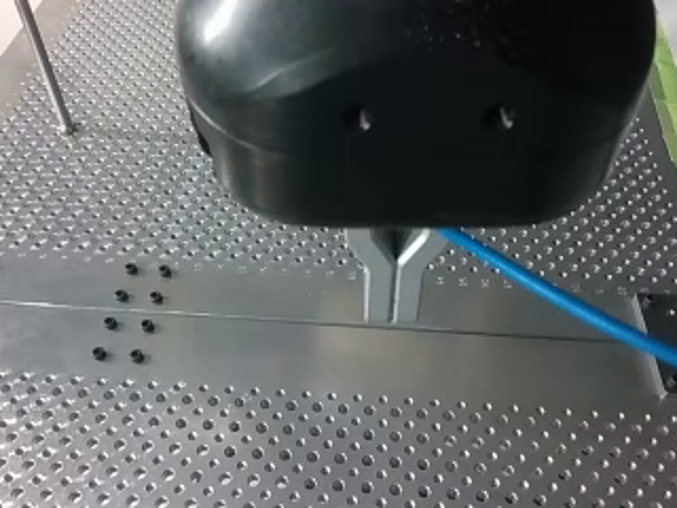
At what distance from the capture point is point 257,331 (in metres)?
0.535

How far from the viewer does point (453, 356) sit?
1.712 ft

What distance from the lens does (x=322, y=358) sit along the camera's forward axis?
51.8 centimetres

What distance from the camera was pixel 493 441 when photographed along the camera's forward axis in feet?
1.547

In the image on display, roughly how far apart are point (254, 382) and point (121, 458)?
0.110 m

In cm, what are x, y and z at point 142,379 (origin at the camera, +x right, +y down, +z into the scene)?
(-15.3, 9.9, 50.2)

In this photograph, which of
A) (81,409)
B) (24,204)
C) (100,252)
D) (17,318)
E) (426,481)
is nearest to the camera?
(426,481)

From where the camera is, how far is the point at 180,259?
0.588m

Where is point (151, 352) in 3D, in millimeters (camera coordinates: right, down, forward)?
(-151, 80, 519)

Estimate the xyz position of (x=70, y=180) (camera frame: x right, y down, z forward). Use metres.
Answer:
(-0.270, -0.074, 0.657)

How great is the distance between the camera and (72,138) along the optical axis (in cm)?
70.2

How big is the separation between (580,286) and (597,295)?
16mm

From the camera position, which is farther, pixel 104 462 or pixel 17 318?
pixel 17 318

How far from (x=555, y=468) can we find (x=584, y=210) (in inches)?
11.12

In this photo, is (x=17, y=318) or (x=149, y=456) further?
(x=17, y=318)

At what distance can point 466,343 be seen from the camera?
0.529 m

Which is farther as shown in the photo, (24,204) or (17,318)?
(24,204)

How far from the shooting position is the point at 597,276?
1.906 ft

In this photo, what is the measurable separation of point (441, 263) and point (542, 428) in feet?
0.578

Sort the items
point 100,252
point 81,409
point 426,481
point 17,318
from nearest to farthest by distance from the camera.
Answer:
point 426,481 → point 81,409 → point 17,318 → point 100,252

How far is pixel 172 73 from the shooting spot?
2.590 feet

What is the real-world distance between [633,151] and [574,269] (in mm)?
200

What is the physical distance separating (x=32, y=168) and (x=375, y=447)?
458 mm
